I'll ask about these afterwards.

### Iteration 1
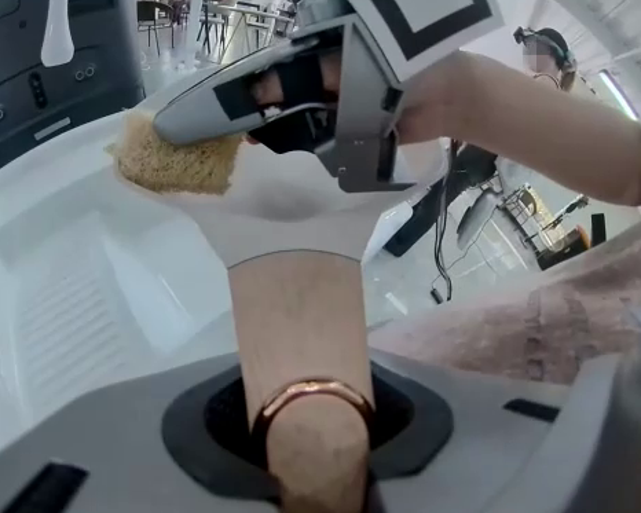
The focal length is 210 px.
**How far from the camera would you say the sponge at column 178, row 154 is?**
Approx. 107 millimetres.


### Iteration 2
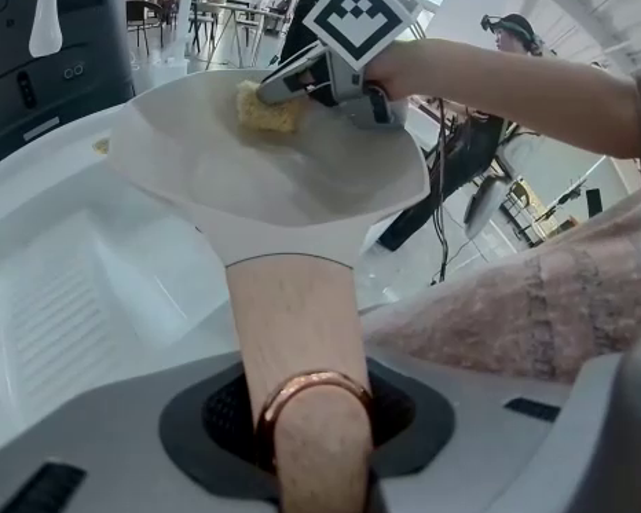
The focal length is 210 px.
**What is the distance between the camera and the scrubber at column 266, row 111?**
Approx. 225 millimetres.

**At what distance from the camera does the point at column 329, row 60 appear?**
Approx. 135 millimetres.


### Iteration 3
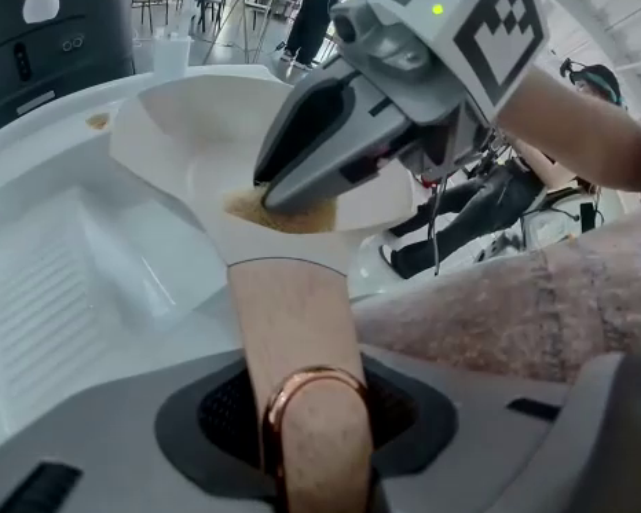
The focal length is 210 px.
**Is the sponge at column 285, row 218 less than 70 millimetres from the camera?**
Nope.

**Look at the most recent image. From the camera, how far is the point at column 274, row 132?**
Approx. 135 millimetres.


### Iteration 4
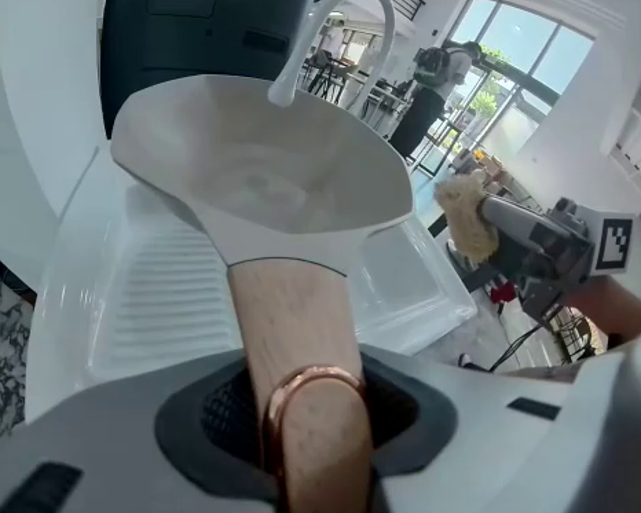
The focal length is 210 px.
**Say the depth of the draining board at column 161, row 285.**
Approx. 229 millimetres.

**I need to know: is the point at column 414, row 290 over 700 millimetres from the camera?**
Nope.

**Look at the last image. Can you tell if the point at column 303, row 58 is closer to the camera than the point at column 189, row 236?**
Yep.

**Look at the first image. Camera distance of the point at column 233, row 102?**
Approx. 79 millimetres.

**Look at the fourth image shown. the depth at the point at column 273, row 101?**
Approx. 184 millimetres.

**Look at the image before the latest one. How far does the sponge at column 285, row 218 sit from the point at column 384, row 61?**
Approx. 113 millimetres.

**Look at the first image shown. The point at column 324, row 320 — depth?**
Approx. 76 millimetres.

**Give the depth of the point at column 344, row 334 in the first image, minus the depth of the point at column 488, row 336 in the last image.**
-1629 millimetres.

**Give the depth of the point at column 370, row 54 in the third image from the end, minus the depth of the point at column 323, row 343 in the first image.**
50 millimetres.

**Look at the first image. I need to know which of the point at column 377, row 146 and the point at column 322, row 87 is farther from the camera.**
The point at column 377, row 146.

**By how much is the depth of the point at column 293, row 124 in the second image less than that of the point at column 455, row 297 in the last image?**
162 millimetres.

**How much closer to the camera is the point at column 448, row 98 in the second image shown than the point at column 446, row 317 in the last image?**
214 millimetres.

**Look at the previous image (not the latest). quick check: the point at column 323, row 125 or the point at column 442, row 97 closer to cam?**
The point at column 442, row 97.

